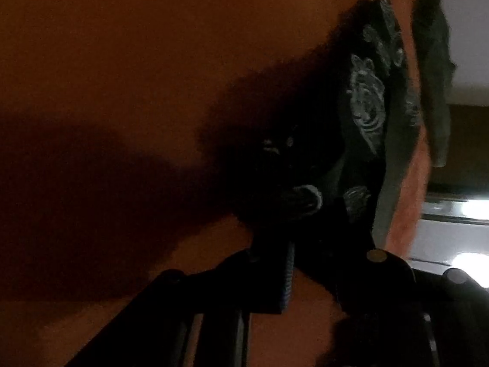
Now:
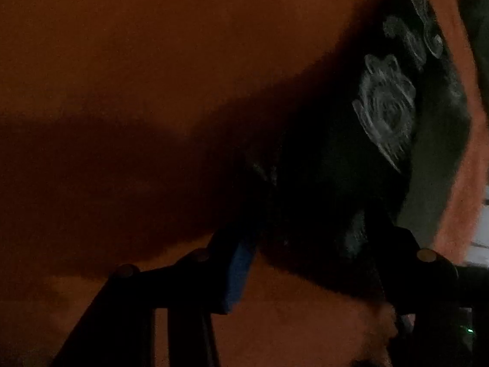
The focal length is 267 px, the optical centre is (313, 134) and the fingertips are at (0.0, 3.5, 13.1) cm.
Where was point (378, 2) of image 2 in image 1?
[356, 13]
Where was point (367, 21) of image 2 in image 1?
[348, 27]
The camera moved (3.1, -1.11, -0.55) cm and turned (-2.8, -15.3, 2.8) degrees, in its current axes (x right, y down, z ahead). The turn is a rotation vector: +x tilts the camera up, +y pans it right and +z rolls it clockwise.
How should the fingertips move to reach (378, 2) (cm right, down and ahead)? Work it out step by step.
Same point in image 1: (356, 13)
Lens distortion: too large to triangulate
Depth ≈ 19.5 cm
Right of the camera ≈ 5.4 cm
Down from the camera ≈ -10.8 cm
From the fingertips = (right, down, depth) - fingertips = (5.4, -10.8, 19.5) - (0.0, 3.5, 13.1) = (5.4, -14.3, 6.4) cm
Between the fingers? no
